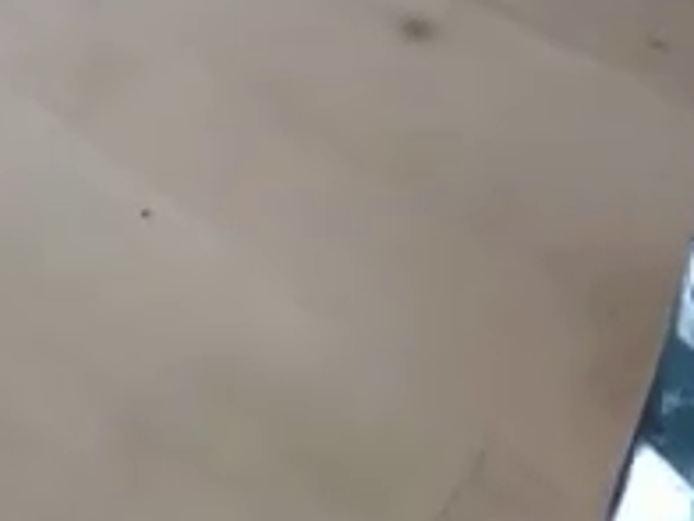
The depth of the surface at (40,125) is 19.9 centimetres.
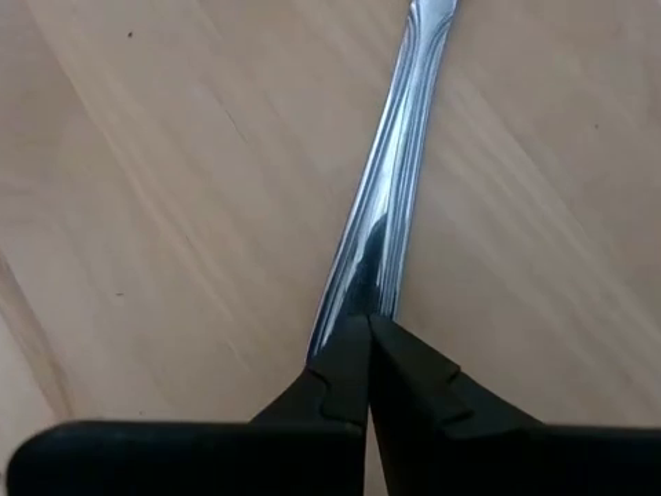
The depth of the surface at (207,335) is 11.5 centimetres.
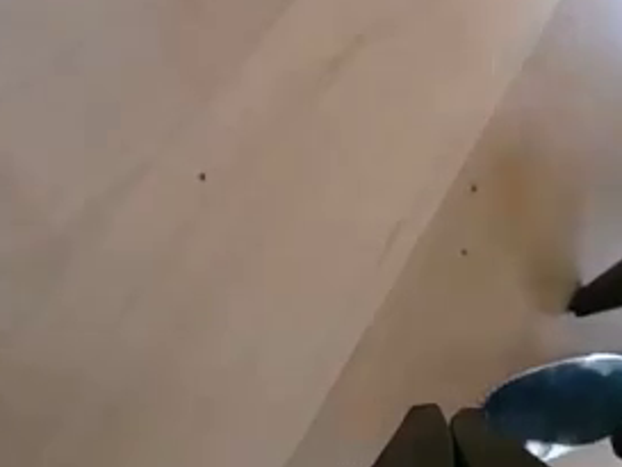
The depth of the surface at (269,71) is 10.9 centimetres.
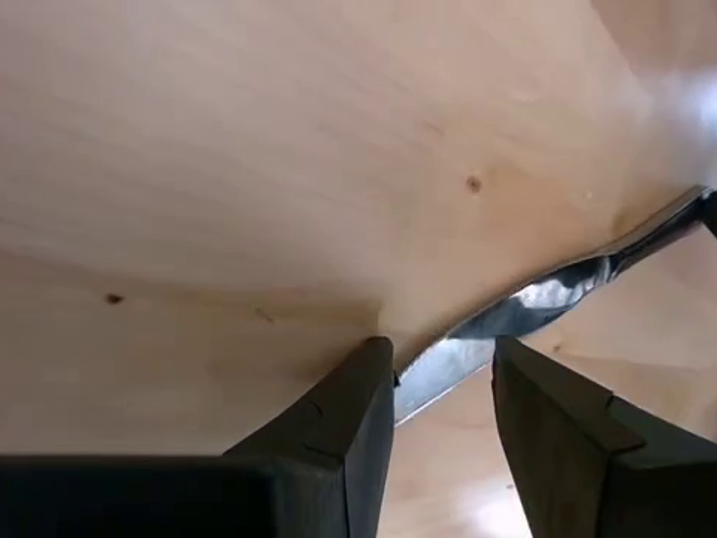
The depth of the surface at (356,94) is 8.5 centimetres.
